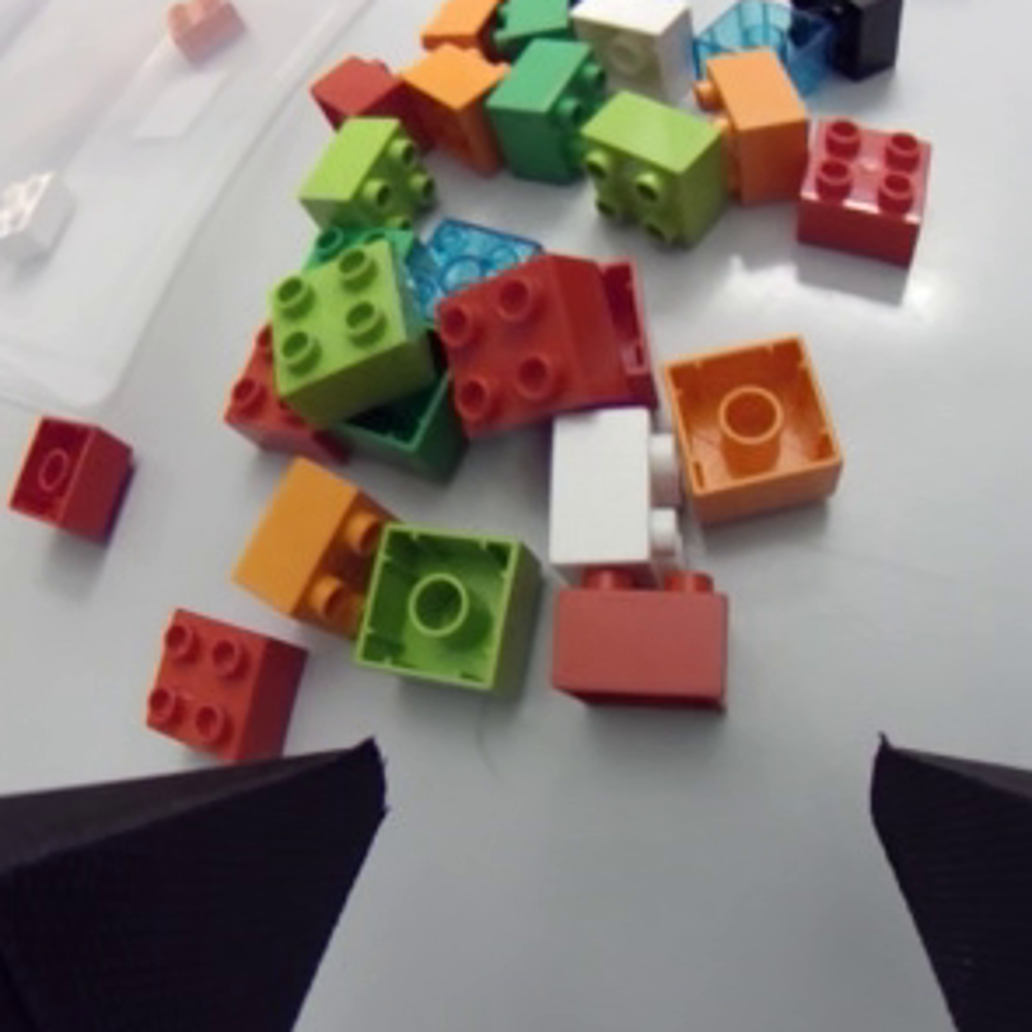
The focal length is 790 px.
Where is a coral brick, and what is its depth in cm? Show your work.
Position in the image: (641, 645)
Endpoints: (554, 640), (725, 640)
Size in the image = 725 − 554 = 171 px
Physical size ≈ 3.1 cm
Distance = focal length × physical size / size in the image = 790 × 3.1 / 171 = 14.3 cm
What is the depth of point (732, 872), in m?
0.158
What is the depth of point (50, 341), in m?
0.187
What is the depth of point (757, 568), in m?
0.174
